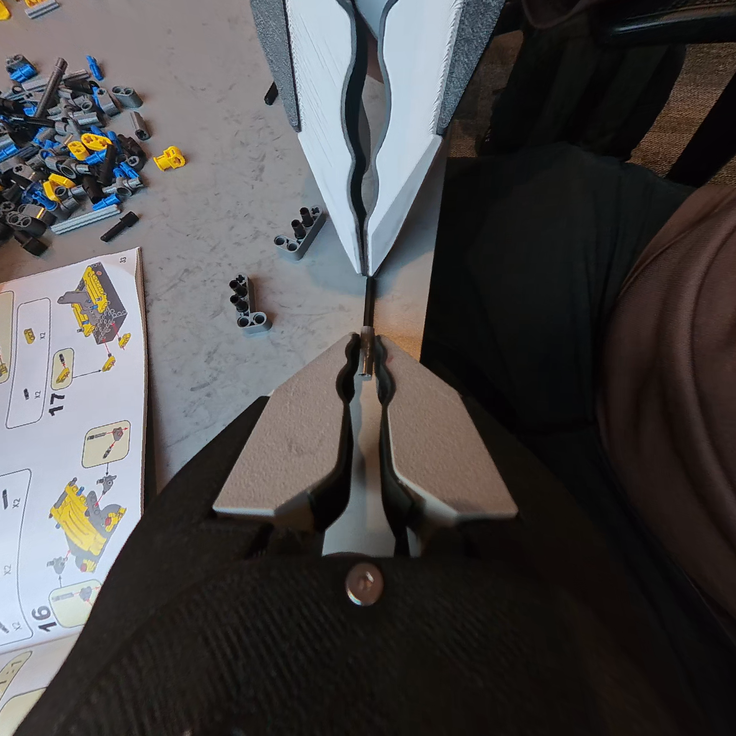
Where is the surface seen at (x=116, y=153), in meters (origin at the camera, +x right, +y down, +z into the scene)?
(-0.153, -0.130, 0.188)

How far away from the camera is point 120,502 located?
0.134 meters

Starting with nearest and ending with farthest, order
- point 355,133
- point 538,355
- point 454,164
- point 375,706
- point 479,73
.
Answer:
point 375,706 → point 355,133 → point 538,355 → point 454,164 → point 479,73

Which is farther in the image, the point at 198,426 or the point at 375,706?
the point at 198,426

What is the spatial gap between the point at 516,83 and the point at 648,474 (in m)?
0.771

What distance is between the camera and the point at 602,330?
24.9cm

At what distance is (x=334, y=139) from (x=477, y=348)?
20.3 cm

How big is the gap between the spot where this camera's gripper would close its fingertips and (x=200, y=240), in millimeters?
113

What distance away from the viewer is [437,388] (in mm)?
99

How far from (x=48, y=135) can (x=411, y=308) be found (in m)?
0.254

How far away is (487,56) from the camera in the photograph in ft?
3.465

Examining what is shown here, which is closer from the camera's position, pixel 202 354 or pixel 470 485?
pixel 470 485

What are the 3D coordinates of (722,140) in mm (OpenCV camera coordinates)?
(339, -219, 296)

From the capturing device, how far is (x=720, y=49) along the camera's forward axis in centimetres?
102.7

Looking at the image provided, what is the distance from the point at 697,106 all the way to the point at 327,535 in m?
1.637

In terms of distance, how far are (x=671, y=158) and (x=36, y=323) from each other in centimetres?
149.0

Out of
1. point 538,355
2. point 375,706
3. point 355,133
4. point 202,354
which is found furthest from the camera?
point 538,355

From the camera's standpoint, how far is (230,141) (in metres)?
0.192

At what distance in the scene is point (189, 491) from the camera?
6.8 cm

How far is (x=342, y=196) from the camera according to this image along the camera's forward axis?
0.443 ft

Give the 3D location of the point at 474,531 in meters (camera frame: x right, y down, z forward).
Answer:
(0.021, 0.032, 0.061)

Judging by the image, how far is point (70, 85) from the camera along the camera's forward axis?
207mm

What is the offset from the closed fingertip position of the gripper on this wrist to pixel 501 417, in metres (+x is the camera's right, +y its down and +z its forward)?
(0.125, 0.061, 0.136)

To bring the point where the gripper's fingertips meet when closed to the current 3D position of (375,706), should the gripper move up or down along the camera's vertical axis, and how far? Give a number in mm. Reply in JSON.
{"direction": "down", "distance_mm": 57}

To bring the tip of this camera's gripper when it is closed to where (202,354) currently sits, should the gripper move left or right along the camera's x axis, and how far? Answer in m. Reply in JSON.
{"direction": "left", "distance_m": 0.085}
